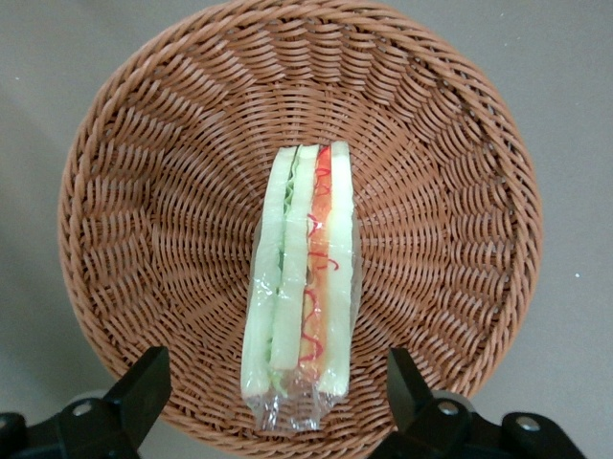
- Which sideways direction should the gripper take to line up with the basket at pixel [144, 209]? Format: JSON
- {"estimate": "left"}
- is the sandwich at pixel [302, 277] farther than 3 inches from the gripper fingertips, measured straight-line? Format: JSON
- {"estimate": false}
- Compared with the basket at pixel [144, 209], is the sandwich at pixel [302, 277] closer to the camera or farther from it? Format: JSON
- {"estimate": "closer"}
